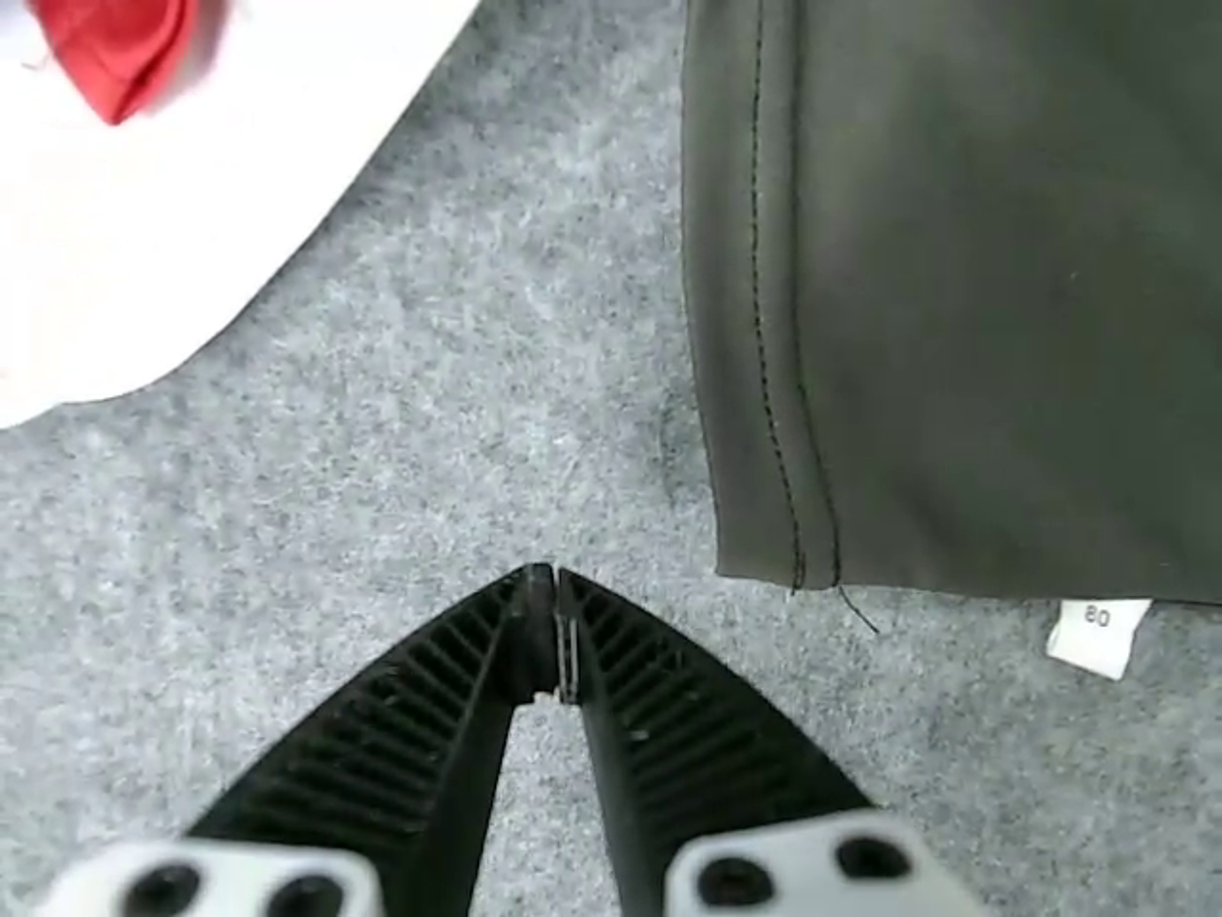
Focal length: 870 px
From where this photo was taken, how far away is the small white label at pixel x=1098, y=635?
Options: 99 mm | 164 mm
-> 164 mm
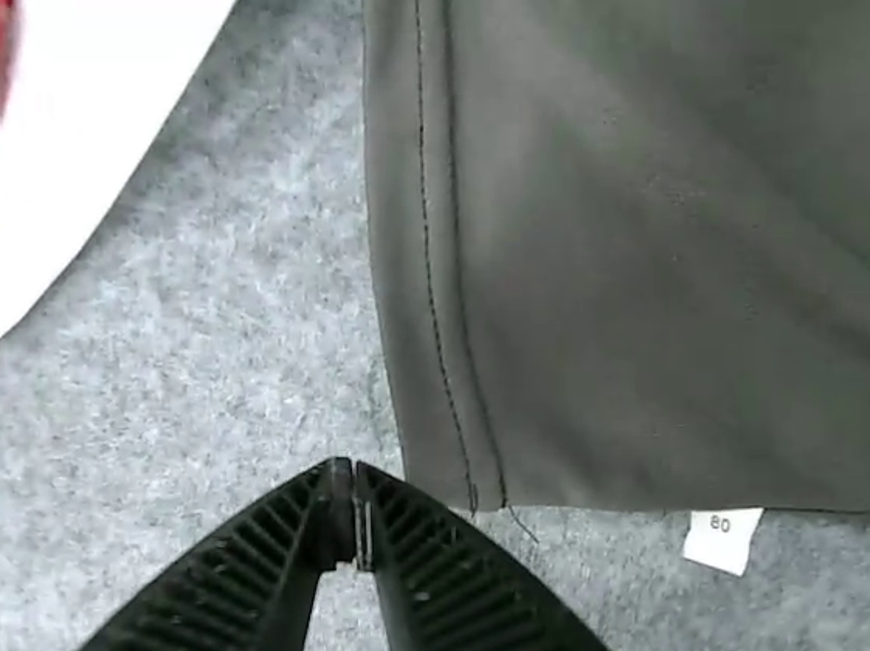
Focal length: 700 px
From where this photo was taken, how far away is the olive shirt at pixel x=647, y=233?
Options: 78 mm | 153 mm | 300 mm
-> 153 mm
